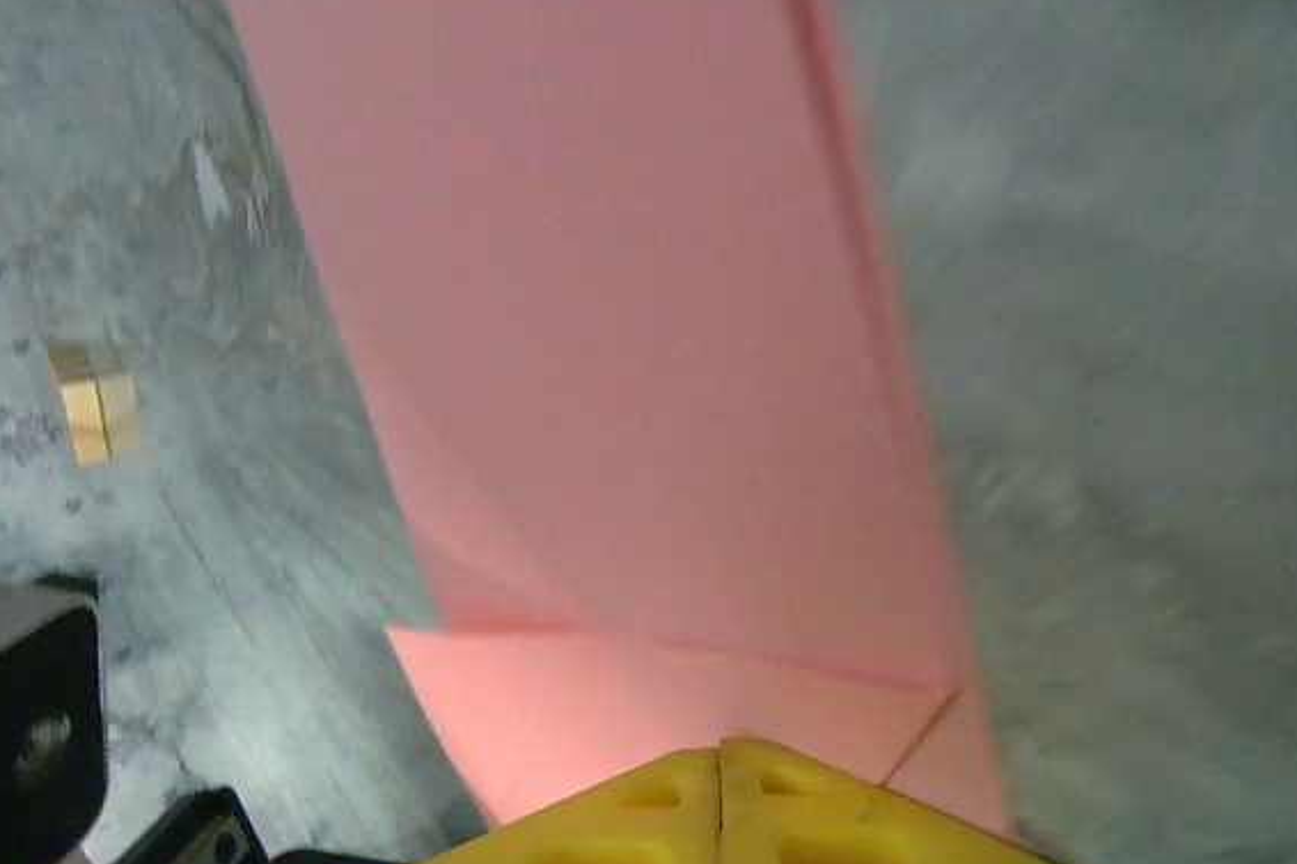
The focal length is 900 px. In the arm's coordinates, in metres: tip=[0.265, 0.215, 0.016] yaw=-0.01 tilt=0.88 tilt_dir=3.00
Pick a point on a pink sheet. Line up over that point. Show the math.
Pink sheet: at (594, 289)
Going straight down, the gripper lands at: (742, 776)
Error right in the picture ≈ -0.018 m
Error up in the picture ≈ 0.050 m
Picture right, in the arm's axes = (cos(yaw), sin(yaw)) = (cos(-0.01), sin(-0.01)) = (1.000, -0.010)
Picture up, in the arm's axes = (-sin(yaw), cos(yaw)) = (0.010, 1.000)
Move = error right · picture right + error up · picture up = -0.018 · (1.000, -0.010) + 0.050 · (0.010, 1.000) = (-0.017, 0.050) m
Target = tip + move = (0.265, 0.215) + (-0.017, 0.050) = (0.248, 0.265) m
Distance to move = √((-0.017)² + 0.050²) = 0.053 m
Lined up already (within 0.02 m)? 0.053 ≥ 0.02, so no
